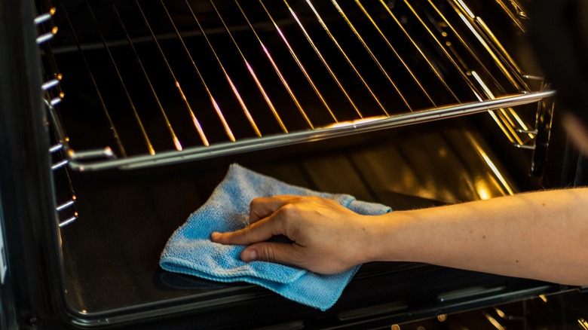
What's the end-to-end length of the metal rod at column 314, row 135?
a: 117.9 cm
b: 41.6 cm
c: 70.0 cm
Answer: b: 41.6 cm
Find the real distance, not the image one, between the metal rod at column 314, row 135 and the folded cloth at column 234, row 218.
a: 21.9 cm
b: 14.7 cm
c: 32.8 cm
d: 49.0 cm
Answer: a: 21.9 cm
